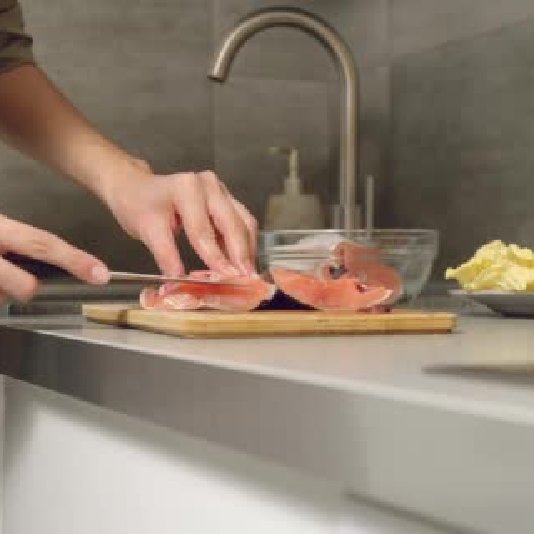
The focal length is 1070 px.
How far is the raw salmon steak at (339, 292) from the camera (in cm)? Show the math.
Edges: (271, 277), (393, 292)
True size ≈ 8.9 cm
Size in the image = √((393 - 271)² + (292 - 277)²) = 123 px
Distance from the camera = focal length · true size / size in the image = 1070 · 8.9 / 123 = 77.4 cm
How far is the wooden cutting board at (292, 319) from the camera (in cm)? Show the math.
Edges: (85, 319), (456, 326)
True size ≈ 24.1 cm
Size in the image = √((456 - 85)² + (326 - 319)²) = 371 px
Distance from the camera = focal length · true size / size in the image = 1070 · 24.1 / 371 = 69.5 cm
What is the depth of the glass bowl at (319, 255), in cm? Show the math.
Edges: (264, 264), (434, 264)
True size ≈ 14.2 cm
Size in the image = 434 - 264 = 170 px
Distance from the camera = focal length · true size / size in the image = 1070 · 14.2 / 170 = 89.4 cm
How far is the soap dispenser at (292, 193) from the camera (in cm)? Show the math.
Edges: (294, 147), (294, 229)
True size ≈ 13.1 cm
Size in the image = 229 - 147 = 82 px
Distance from the camera = focal length · true size / size in the image = 1070 · 13.1 / 82 = 170.9 cm
